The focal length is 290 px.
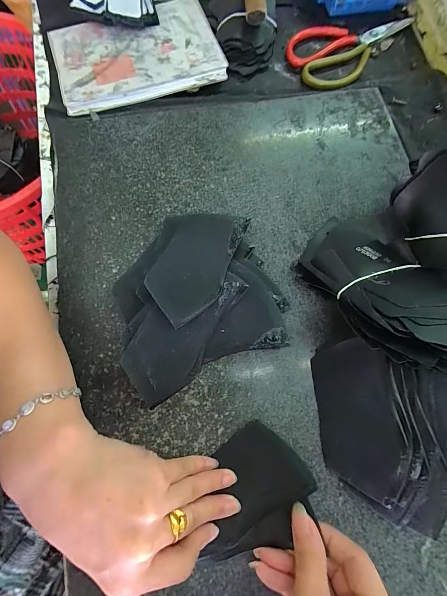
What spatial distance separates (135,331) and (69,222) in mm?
153

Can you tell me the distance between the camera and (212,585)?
23.0 centimetres

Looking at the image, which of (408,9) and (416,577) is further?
(408,9)

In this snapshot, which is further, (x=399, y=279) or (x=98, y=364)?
(x=98, y=364)

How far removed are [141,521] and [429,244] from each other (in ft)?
0.99

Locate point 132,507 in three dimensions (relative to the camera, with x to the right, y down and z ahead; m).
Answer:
(-0.055, 0.126, 0.176)

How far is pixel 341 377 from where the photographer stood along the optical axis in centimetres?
26.1

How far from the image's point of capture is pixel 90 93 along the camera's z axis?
0.35 meters

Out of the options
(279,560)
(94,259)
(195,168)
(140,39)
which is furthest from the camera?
(140,39)

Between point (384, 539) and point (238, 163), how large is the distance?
38.0cm

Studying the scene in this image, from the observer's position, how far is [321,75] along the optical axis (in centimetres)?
38.4

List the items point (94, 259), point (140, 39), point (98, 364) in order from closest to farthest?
point (98, 364) < point (94, 259) < point (140, 39)

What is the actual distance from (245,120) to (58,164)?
221mm

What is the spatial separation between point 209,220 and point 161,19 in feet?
1.01

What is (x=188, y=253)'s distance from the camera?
277mm

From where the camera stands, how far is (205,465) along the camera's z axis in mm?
241

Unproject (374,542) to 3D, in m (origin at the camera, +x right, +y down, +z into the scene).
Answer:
(0.123, 0.199, 0.240)

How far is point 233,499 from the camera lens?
0.24m

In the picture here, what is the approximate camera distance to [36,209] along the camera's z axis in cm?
61.1

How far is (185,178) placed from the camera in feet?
1.08

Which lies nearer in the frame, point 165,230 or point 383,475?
point 383,475

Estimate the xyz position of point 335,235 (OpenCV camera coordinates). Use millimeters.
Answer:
(113, -63, 298)

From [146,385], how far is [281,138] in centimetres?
30.5
